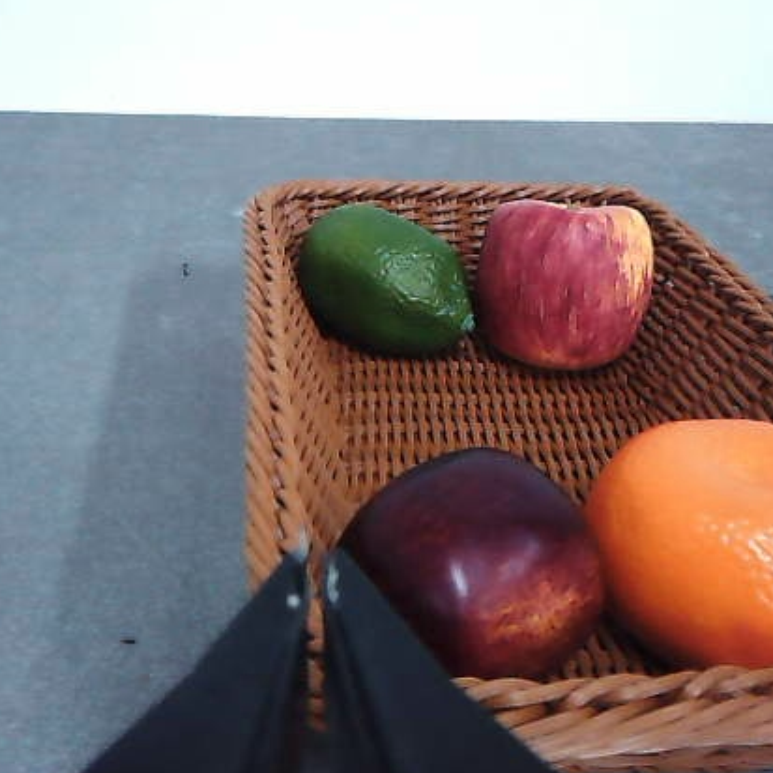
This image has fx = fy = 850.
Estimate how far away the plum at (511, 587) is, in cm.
20.0
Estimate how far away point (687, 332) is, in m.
0.347
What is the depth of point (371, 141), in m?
0.663
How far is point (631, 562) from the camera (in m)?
0.221
